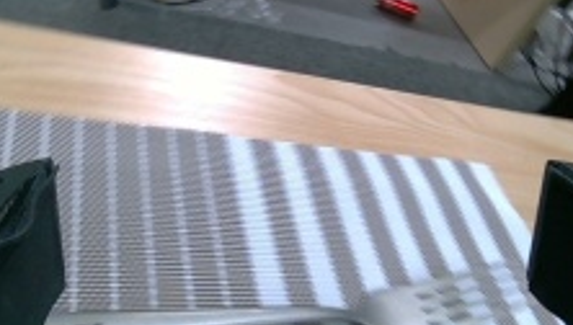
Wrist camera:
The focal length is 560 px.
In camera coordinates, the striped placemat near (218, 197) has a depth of 22.3 cm.
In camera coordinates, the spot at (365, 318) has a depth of 20.9 cm.
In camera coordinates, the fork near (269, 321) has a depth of 19.2 cm.
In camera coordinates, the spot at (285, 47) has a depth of 156.9 cm.
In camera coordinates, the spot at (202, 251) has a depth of 20.3 cm.
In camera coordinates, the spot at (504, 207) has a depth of 29.1 cm.
